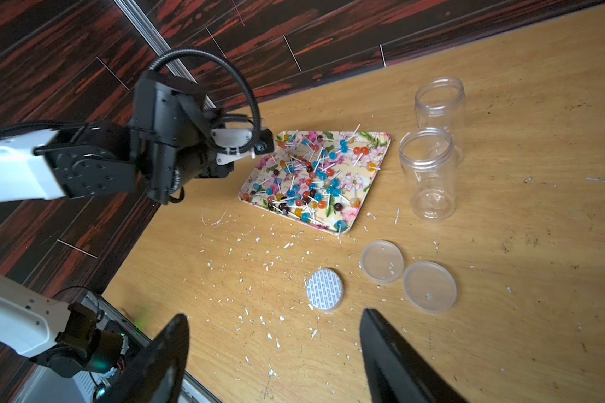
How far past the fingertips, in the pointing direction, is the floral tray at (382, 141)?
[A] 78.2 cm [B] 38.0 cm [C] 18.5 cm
[B]

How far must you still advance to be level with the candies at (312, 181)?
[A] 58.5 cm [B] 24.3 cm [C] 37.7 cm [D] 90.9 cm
[C]

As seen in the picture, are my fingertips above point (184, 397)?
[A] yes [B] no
[A]

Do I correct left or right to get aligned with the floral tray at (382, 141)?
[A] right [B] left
[A]

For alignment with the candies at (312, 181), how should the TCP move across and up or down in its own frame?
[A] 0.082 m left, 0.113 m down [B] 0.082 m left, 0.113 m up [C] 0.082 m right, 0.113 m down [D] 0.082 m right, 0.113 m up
[C]

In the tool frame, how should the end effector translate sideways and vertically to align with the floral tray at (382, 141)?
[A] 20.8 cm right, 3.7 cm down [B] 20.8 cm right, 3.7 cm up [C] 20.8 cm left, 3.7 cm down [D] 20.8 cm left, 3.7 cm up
[A]

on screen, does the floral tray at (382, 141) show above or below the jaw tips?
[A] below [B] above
[B]

